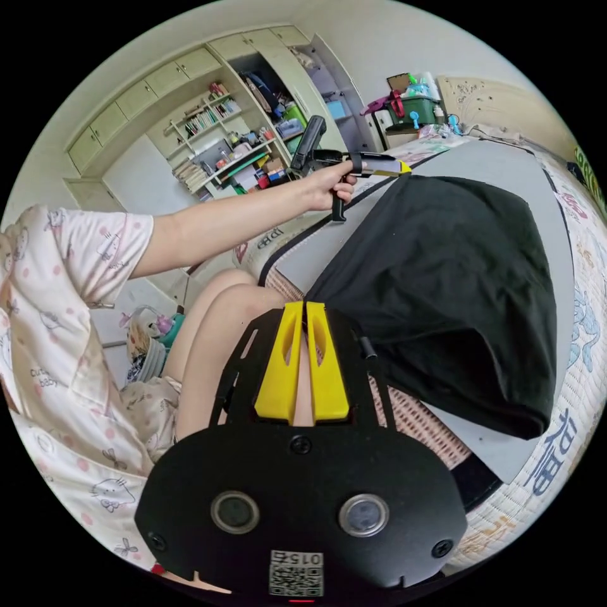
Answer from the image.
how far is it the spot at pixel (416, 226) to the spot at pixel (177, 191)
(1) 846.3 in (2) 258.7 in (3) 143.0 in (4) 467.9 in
3
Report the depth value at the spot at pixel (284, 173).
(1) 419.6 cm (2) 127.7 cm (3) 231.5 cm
3
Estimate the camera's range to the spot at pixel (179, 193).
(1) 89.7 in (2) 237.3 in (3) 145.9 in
1
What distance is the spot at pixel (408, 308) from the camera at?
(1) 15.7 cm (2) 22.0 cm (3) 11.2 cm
2
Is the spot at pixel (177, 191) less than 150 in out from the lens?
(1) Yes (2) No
1
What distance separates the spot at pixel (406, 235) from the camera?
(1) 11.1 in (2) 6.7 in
1
